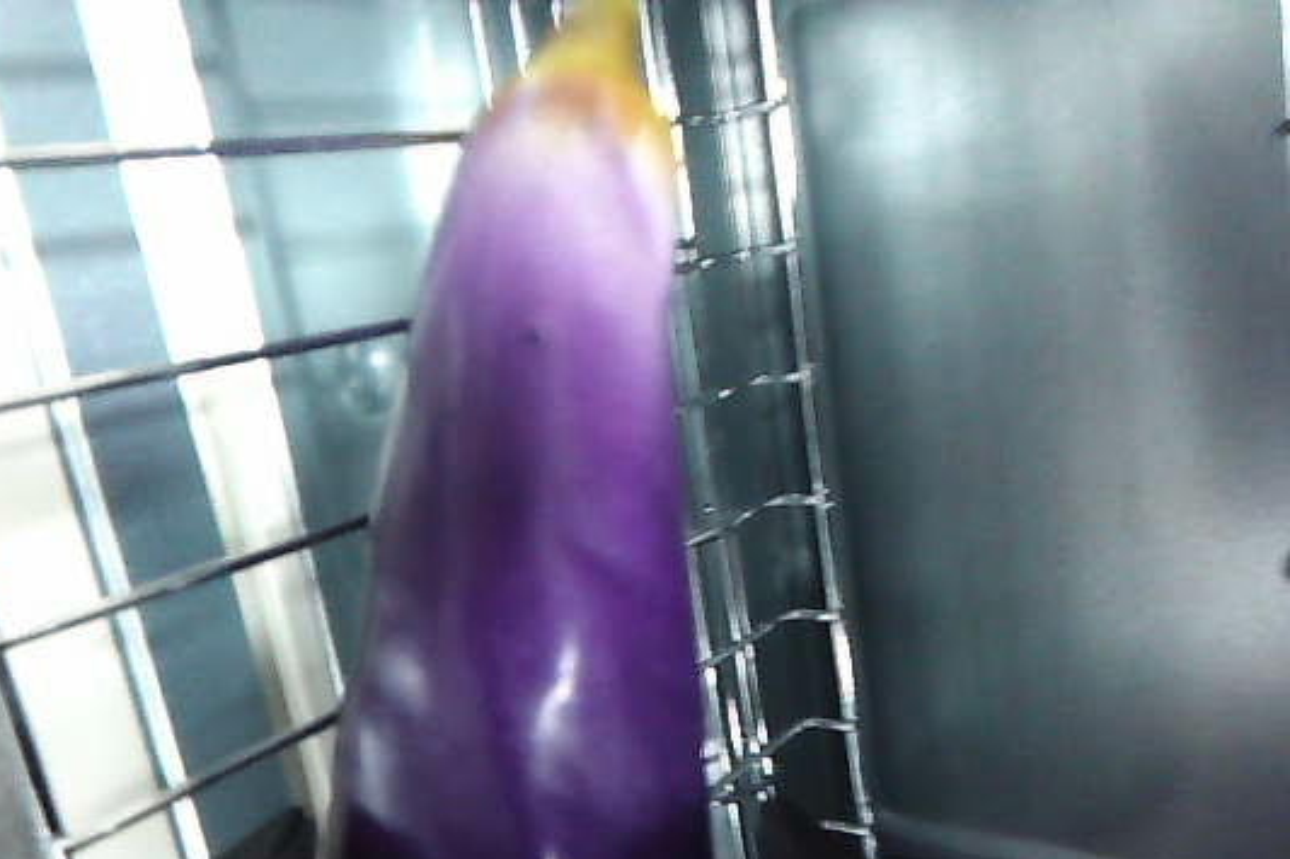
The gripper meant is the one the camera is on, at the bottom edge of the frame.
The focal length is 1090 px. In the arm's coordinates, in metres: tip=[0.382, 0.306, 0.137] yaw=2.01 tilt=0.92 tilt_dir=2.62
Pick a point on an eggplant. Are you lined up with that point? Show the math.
Eggplant: at (528, 729)
Going straight down, the gripper lands at: (543, 839)
Offset right in the image ≈ -0.010 m
Offset up in the image ≈ 0.012 m
Image right, in the arm's axes = (cos(yaw), sin(yaw)) = (cos(2.01), sin(2.01)) = (-0.425, 0.905)
Image up, in the arm's axes = (-sin(yaw), cos(yaw)) = (-0.905, -0.425)
Move = offset right × image right + offset up × image up = -0.010 × (-0.425, 0.905) + 0.012 × (-0.905, -0.425) = (-0.007, -0.014) m
New position = tip + move = (0.382, 0.306) + (-0.007, -0.014) = (0.375, 0.292) m
Distance to move = √((-0.007)² + (-0.014)²) = 0.016 m
Lined up (within 0.02 m)? 0.016 < 0.02, so yes
